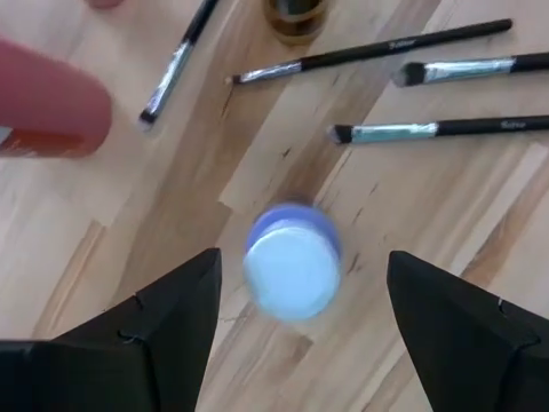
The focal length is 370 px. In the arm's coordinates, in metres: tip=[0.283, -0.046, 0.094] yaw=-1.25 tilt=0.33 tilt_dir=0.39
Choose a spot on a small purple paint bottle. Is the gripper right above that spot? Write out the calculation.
Small purple paint bottle: pixel (293, 262)
Where the gripper would land: (306, 273)
Offset right in the image ≈ -0.005 m
Offset up in the image ≈ 0.005 m
Image right, in the arm's axes = (cos(yaw), sin(yaw)) = (cos(-1.25), sin(-1.25)) = (0.315, -0.949)
Image up, in the arm's axes = (-sin(yaw), cos(yaw)) = (0.949, 0.315)
Move = offset right × image right + offset up × image up = -0.005 × (0.315, -0.949) + 0.005 × (0.949, 0.315) = (0.003, 0.006) m
Target = tip + move = (0.283, -0.046) + (0.003, 0.006) = (0.286, -0.040) m
Length of the move = √(0.003² + 0.006²) = 0.007 m
Lined up (within 0.02 m)? 0.007 < 0.02, so yes
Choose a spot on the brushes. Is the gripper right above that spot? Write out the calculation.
Brushes: pixel (475, 129)
Where the gripper would land: (306, 273)
Offset right in the image ≈ 0.088 m
Offset up in the image ≈ 0.057 m
Image right, in the arm's axes = (cos(yaw), sin(yaw)) = (cos(-1.25), sin(-1.25)) = (0.315, -0.949)
Image up, in the arm's axes = (-sin(yaw), cos(yaw)) = (0.949, 0.315)
Move = offset right × image right + offset up × image up = 0.088 × (0.315, -0.949) + 0.057 × (0.949, 0.315) = (0.082, -0.066) m
Target = tip + move = (0.283, -0.046) + (0.082, -0.066) = (0.365, -0.112) m
Length of the move = √(0.082² + (-0.066)²) = 0.105 m
Lined up (within 0.02 m)? 0.105 ≥ 0.02, so no
